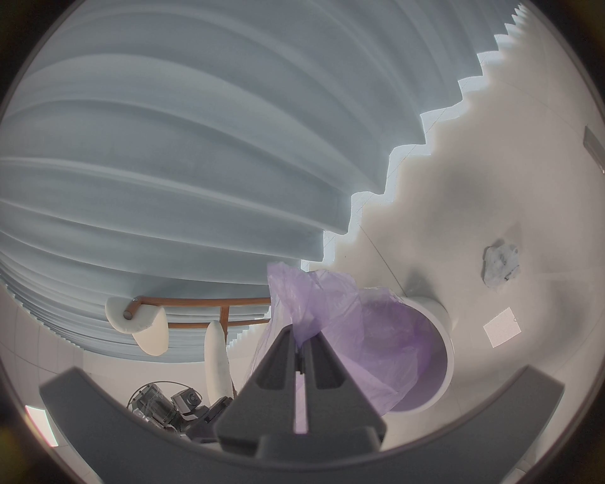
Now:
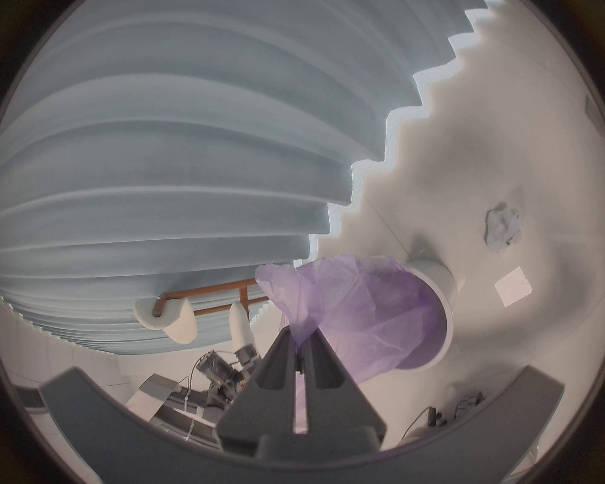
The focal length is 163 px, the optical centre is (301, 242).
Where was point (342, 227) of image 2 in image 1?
[336, 257]
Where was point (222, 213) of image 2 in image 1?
[217, 223]
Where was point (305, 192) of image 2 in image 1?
[305, 215]
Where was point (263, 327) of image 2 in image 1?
[240, 354]
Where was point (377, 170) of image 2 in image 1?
[376, 204]
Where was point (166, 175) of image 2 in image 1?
[168, 171]
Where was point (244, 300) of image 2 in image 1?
[223, 320]
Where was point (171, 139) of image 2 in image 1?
[182, 136]
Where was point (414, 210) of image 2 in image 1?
[412, 245]
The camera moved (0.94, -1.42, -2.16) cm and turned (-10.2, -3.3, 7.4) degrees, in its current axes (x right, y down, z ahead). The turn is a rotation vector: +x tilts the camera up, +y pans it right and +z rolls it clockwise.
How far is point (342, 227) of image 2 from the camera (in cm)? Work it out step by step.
Same point in image 1: (336, 257)
Lens distortion: small
With the camera's turn undone = (336, 257) rotated by (10.2, 3.3, -7.4) degrees = (346, 223)
Disparity in x = 346 - 342 = 4 px, too small to triangulate
Depth by eye ~ 66.0 cm
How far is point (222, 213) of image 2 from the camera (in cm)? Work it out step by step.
Same point in image 1: (217, 223)
Lens distortion: too large to triangulate
Depth by eye ~ 45.4 cm
